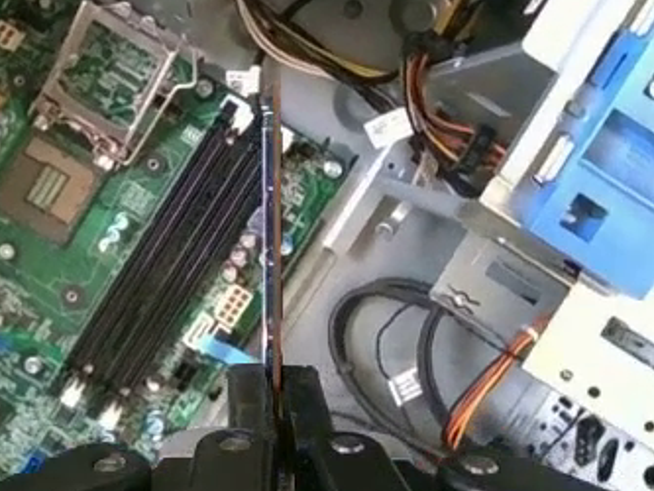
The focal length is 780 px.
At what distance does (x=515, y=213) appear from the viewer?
9.31 inches

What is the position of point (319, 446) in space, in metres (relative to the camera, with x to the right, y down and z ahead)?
(-0.002, 0.031, 0.123)

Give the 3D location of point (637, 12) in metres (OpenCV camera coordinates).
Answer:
(0.089, -0.068, 0.233)

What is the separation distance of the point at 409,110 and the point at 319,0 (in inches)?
3.17

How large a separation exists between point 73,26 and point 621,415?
259mm

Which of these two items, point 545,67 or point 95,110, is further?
point 95,110

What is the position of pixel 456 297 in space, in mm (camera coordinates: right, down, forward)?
(54, 22, 346)

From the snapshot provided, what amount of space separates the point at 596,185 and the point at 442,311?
152 mm

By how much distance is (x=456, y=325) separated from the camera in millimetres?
404

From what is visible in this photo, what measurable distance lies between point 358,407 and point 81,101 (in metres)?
0.204

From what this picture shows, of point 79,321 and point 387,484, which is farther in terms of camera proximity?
point 79,321

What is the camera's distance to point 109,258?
0.366 m

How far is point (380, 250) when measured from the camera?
397mm

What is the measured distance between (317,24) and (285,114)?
4.6 cm

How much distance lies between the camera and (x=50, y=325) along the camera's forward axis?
1.202ft

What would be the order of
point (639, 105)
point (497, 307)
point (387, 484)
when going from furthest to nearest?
point (497, 307) > point (639, 105) > point (387, 484)

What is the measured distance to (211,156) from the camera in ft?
1.179

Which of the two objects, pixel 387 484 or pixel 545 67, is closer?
pixel 387 484

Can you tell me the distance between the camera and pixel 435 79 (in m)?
0.328

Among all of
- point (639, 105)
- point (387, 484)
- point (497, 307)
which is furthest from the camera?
point (497, 307)

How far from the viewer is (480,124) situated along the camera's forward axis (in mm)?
359

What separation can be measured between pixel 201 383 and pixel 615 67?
0.239m

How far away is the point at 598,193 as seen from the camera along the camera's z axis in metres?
0.230
